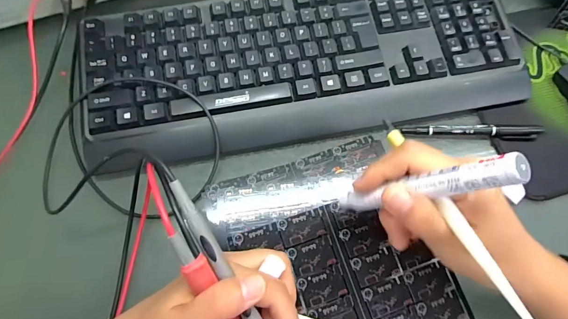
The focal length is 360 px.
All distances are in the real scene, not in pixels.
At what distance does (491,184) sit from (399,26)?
238 millimetres

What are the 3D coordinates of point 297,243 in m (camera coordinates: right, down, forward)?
(0.011, 0.067, 0.297)

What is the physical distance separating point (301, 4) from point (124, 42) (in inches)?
7.06

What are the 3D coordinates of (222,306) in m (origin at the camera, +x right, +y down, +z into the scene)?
(-0.034, 0.080, 0.203)

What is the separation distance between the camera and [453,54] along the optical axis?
35.7 centimetres

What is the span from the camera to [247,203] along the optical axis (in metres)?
0.315

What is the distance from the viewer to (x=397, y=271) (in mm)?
299

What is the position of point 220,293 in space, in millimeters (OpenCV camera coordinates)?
(-35, 74, 205)

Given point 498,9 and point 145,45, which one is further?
point 498,9

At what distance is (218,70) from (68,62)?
16.4 cm

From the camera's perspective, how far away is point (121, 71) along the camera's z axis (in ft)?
1.112

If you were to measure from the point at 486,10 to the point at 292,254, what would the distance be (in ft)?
1.071

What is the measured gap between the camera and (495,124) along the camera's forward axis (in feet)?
1.188

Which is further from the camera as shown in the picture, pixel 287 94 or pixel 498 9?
pixel 498 9

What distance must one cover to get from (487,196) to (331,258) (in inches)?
5.15

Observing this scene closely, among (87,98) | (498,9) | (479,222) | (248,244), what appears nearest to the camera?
(479,222)

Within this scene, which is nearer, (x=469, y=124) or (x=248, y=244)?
(x=248, y=244)

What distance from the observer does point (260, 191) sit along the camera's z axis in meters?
0.324

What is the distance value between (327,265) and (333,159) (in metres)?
0.095

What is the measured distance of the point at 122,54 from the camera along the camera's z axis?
34.2 cm

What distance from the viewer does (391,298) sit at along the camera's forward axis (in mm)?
293

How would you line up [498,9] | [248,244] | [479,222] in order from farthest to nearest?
1. [498,9]
2. [248,244]
3. [479,222]

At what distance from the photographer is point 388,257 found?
0.301 m
